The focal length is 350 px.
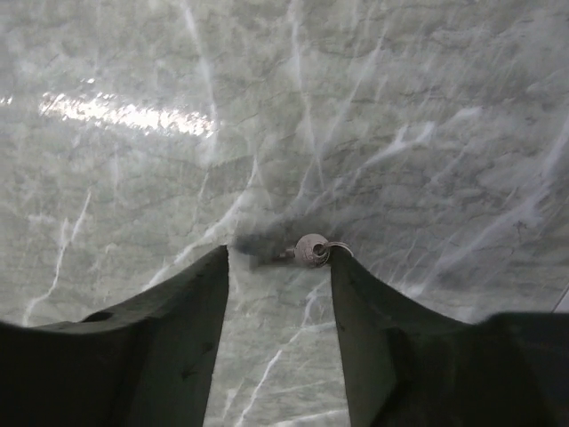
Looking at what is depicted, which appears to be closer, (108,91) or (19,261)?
(108,91)

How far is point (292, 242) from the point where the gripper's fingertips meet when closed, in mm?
8

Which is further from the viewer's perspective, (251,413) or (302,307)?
(251,413)

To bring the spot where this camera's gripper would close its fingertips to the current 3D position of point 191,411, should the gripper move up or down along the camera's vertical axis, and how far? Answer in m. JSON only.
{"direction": "down", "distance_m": 0.035}

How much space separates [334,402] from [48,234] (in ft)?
0.59

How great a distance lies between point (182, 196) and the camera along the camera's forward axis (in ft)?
0.48

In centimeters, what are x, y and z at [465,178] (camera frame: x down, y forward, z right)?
(-1.2, 12.9, 6.5)

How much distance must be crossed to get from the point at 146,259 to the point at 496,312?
16.5 cm

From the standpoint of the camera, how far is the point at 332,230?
0.482 ft

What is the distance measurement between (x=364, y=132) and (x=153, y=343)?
0.10 metres

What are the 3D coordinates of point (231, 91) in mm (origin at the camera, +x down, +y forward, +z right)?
(-42, 123, -21)

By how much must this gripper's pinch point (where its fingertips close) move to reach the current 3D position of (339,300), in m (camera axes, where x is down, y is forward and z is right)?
(0.011, -0.033, 0.021)

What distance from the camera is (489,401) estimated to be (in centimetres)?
3.4

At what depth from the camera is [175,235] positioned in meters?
0.16

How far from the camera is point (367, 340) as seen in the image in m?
0.07

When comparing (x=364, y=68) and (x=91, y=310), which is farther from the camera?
(x=91, y=310)

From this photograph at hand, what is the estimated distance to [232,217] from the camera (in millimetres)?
149

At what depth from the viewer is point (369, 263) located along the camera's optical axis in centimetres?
15.3

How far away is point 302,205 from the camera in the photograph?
14.2 cm

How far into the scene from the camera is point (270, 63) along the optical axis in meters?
0.12

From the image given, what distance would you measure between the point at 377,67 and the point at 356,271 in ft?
0.22

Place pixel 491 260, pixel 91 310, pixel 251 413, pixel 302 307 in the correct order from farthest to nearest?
pixel 251 413 → pixel 91 310 → pixel 302 307 → pixel 491 260

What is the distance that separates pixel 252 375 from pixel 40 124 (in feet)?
0.54

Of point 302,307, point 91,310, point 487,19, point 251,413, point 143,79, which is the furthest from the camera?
point 251,413

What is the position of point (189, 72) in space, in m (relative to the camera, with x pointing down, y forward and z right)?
(-0.048, 0.121, -0.035)

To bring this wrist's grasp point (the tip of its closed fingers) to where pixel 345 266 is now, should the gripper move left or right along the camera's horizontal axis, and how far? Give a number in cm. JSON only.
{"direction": "right", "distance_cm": 2.3}

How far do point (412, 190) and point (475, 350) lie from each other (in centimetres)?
10.4
